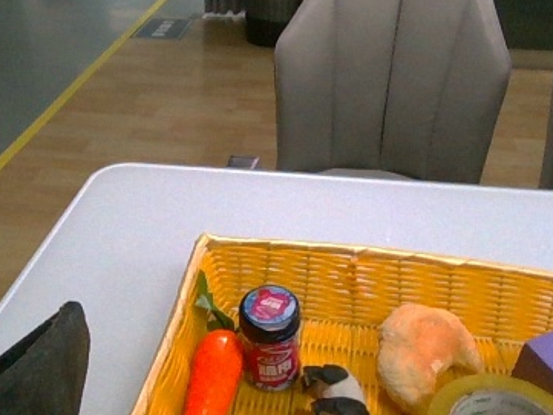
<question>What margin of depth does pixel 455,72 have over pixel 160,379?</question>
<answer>64 centimetres</answer>
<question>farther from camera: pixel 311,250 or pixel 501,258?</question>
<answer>pixel 501,258</answer>
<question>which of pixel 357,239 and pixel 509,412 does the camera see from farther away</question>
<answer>pixel 357,239</answer>
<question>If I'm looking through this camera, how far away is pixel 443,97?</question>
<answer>110 centimetres</answer>
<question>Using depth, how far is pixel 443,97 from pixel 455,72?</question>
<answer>5 centimetres</answer>
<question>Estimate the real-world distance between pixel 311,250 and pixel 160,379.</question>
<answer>19 centimetres</answer>
